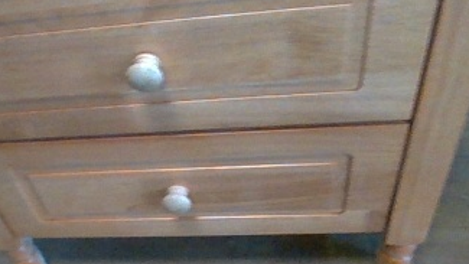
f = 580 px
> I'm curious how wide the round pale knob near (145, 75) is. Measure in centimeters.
2.4 centimeters.
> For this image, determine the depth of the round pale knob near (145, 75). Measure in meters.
0.391 meters.
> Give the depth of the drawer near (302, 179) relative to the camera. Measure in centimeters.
48.9 centimeters.
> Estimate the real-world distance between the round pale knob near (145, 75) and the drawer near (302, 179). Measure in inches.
7.0 inches.
